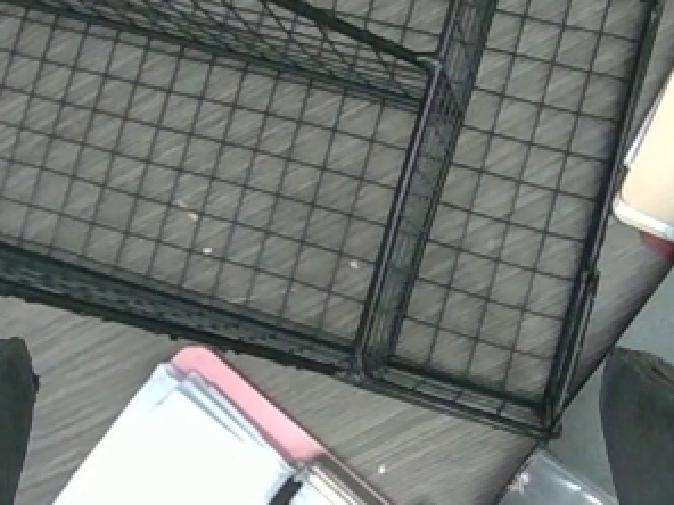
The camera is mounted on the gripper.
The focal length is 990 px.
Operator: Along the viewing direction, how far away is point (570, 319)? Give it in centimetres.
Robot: That's 33.6 centimeters.
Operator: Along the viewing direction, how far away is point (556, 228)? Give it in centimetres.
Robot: That's 34.3 centimeters.
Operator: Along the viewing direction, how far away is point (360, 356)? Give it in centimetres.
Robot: That's 27.9 centimeters.
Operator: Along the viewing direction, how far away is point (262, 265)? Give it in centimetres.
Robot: That's 36.4 centimeters.
